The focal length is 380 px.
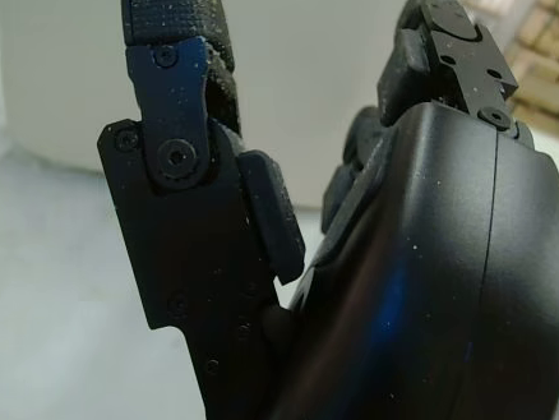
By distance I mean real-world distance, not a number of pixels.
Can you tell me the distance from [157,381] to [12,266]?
0.292ft

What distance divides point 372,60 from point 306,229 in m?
0.11

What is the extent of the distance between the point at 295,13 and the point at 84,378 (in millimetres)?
182

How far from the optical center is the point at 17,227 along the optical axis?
0.20m

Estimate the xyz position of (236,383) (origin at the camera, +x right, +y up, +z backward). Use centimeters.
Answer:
(-0.8, -3.3, -7.5)

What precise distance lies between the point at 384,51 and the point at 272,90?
6.2cm

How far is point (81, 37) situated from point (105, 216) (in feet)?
0.30

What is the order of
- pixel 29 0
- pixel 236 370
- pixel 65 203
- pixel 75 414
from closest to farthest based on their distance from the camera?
pixel 236 370, pixel 75 414, pixel 29 0, pixel 65 203

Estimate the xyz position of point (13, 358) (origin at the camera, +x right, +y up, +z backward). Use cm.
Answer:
(-10.5, -5.8, -15.7)

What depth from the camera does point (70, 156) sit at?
8.82 inches

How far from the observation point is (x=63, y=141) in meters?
0.22

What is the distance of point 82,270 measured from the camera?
0.19 m

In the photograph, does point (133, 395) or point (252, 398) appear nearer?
point (252, 398)

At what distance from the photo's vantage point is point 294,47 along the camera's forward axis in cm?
18.8

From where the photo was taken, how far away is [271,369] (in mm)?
74

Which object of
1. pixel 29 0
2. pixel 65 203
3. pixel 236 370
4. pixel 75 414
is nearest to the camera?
pixel 236 370

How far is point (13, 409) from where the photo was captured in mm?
145

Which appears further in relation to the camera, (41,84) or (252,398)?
(41,84)

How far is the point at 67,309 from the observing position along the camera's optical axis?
0.18 meters

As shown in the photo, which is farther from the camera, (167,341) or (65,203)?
(65,203)

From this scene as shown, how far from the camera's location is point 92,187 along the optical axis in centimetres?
23.1

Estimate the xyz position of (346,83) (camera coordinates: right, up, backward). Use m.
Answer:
(0.036, 0.069, -0.203)

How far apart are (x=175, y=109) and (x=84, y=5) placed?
146 millimetres
